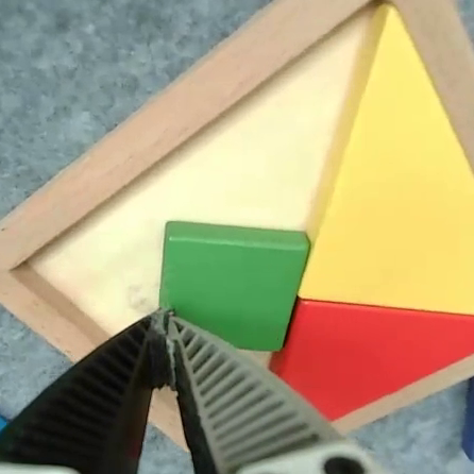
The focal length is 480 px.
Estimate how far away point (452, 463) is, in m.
0.183
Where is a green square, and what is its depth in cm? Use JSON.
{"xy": [231, 282], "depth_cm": 12.1}
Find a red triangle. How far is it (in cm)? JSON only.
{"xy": [384, 346], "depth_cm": 13.5}
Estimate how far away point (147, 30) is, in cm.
10.0
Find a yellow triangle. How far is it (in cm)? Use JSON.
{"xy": [406, 191], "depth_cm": 11.0}
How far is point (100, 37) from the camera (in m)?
0.101
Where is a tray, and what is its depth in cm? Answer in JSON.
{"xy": [119, 150], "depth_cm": 10.4}
